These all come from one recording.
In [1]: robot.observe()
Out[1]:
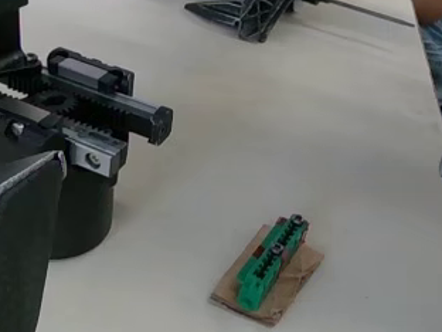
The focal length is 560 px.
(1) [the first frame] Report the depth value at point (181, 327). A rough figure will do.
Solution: 8 in
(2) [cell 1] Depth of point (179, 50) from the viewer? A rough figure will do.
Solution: 15 in
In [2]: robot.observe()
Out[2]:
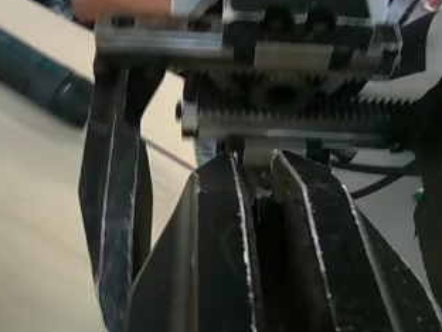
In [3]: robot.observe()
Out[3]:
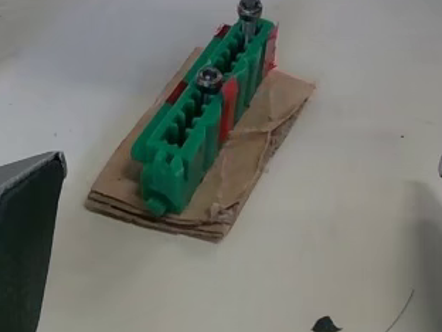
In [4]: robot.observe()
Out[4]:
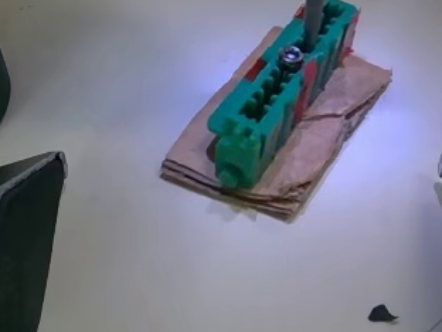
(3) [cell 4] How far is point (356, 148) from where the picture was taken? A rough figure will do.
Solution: 4 in
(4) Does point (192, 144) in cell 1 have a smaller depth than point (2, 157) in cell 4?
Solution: no
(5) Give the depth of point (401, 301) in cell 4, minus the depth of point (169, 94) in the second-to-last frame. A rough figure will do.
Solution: -1 in
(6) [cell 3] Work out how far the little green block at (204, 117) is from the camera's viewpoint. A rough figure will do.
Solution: 4 in
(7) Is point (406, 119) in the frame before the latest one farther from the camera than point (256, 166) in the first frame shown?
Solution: no
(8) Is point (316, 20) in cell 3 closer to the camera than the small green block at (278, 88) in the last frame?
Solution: no
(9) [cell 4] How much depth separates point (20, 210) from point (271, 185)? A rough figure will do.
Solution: 1 in
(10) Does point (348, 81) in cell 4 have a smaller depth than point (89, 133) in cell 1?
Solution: yes
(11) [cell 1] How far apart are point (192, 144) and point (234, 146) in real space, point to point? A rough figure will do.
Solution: 1 in
